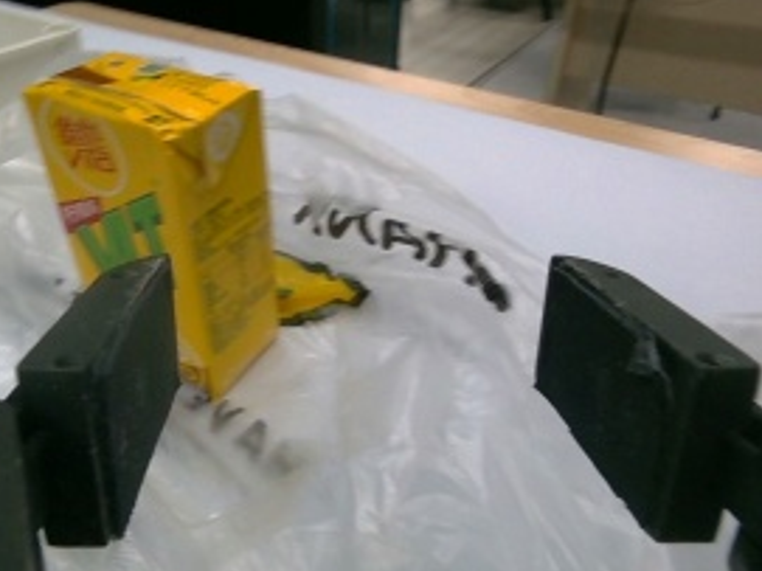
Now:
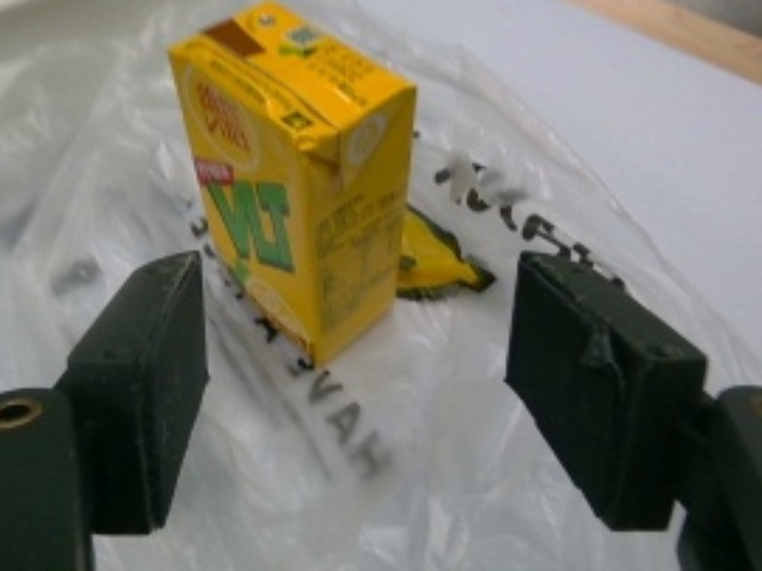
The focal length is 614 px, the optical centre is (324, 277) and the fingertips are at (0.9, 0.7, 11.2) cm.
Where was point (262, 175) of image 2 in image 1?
[131, 192]
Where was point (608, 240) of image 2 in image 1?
[456, 223]
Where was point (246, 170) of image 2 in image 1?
[113, 194]
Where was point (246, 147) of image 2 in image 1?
[110, 168]
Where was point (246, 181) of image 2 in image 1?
[115, 207]
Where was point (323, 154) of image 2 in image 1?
[187, 148]
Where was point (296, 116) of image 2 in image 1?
[156, 117]
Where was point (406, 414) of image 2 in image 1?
[310, 417]
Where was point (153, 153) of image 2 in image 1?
[12, 222]
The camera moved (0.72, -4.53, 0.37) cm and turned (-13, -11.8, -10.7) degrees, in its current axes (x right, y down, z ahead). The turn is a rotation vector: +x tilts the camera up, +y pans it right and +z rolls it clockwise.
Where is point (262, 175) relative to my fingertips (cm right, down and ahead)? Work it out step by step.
Same point in image 1: (131, 192)
Lens distortion: small
With the camera's turn undone = (131, 192) rotated by (13, 11.8, 10.7) degrees = (288, 25)
Disparity in y = 25 - 175 = -150 px
Pixels from centre = 25 - 277 = -252 px
Depth = (focal length · move down - pixels from centre · move ahead) / disparity = (614 · (-4.53) - (-252) · 0.37) / (-150) = (-2781.42 - (-93.24)) / (-150) = -2688.18 / (-150) = 17.9 cm
Right of the camera = (x - centre x) · depth / focal length = (262 - 324) · 17.9 / 614 = -1.8 cm
Down from the camera = (y - centre y) · depth / focal length = (175 - 277) · 17.9 / 614 = -3.0 cm
Offset = (right, down, depth) - fingertips = (-1.8, -3.0, 17.9) - (0.9, 0.7, 11.2) = (-2.7, -3.7, 6.7) cm
Is that point where the fingertips would close? no
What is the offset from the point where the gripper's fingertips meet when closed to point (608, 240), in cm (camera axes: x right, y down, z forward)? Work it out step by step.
Same point in image 1: (456, 223)
Lens distortion: small
With the camera's turn undone = (456, 223) rotated by (13, 11.8, 10.7) degrees = (629, 110)
Disparity in y = 110 - 240 = -130 px
Pixels from centre = 110 - 277 = -167 px
Depth = (focal length · move down - pixels from centre · move ahead) / disparity = (614 · (-4.53) - (-167) · 0.37) / (-130) = (-2781.42 - (-61.79)) / (-130) = -2719.63 / (-130) = 20.9 cm
Right of the camera = (x - centre x) · depth / focal length = (608 - 324) · 20.9 / 614 = 9.7 cm
Down from the camera = (y - centre y) · depth / focal length = (240 - 277) · 20.9 / 614 = -1.3 cm
Offset = (right, down, depth) - fingertips = (9.7, -1.3, 20.9) - (0.9, 0.7, 11.2) = (8.8, -2.0, 9.7) cm
Is that point where the fingertips would close? no
